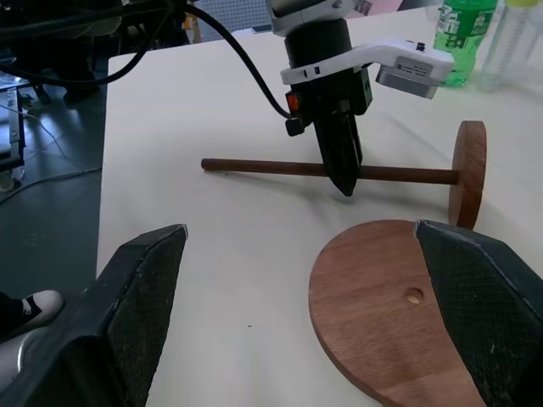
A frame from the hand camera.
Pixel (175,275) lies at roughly 3.6in from the camera.
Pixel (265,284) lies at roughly 9.7in from the camera.
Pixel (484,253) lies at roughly 2.8in from the camera.
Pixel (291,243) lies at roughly 10.7in from the camera.
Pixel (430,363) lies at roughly 7.6in from the camera.
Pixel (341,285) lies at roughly 9.2in from the camera.
